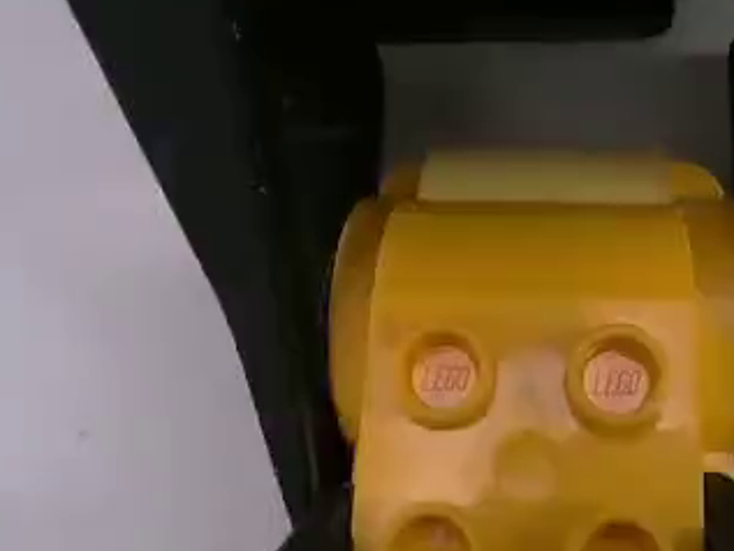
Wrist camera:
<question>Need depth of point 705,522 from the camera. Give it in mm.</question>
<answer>Point 705,522 appears at a camera distance of 80 mm.</answer>
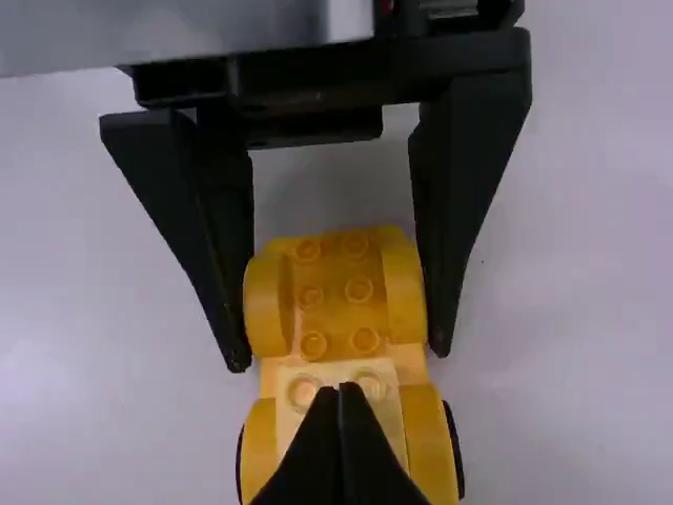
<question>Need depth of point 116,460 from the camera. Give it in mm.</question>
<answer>Point 116,460 appears at a camera distance of 140 mm.</answer>
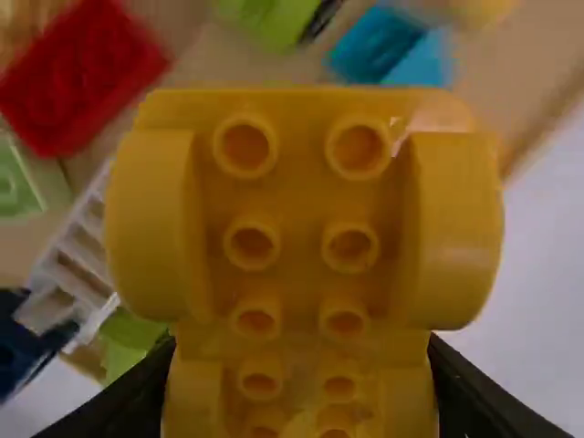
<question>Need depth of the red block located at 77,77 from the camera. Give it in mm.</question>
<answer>The red block located at 77,77 appears at a camera distance of 139 mm.</answer>
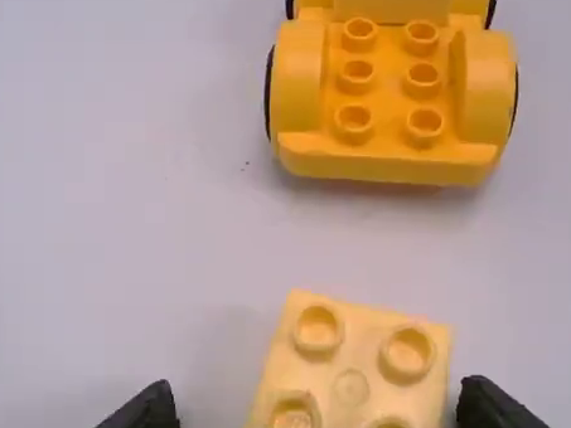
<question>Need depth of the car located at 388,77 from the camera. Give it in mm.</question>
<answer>The car located at 388,77 appears at a camera distance of 120 mm.</answer>
